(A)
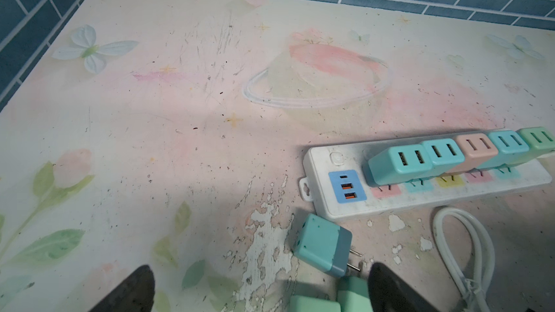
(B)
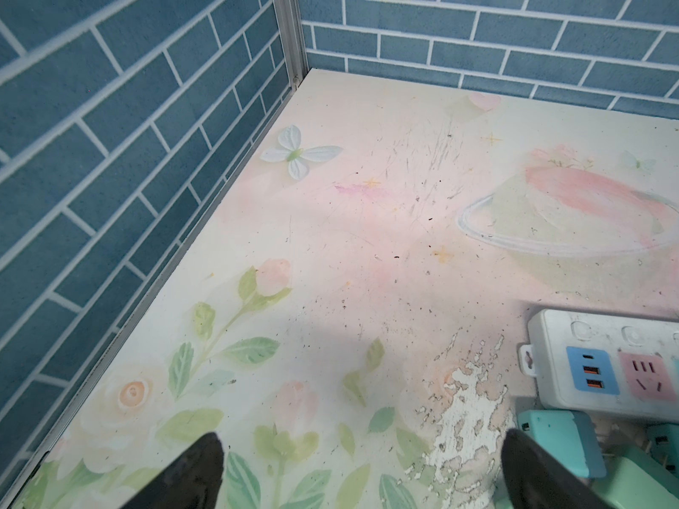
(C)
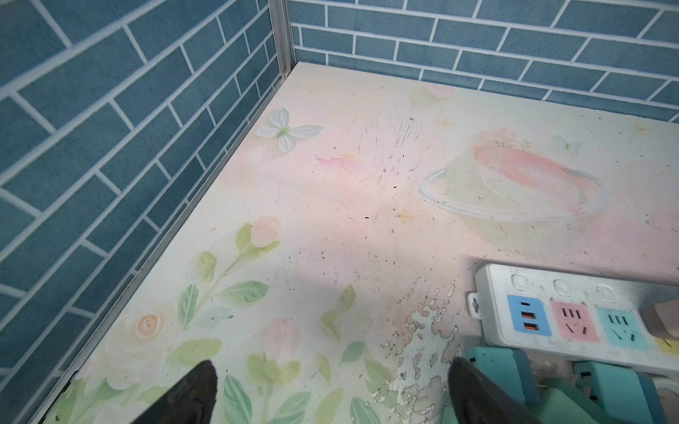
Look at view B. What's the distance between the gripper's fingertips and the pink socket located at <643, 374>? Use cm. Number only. 27.6
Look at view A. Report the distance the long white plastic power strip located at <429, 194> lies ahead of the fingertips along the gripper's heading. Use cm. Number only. 13.5
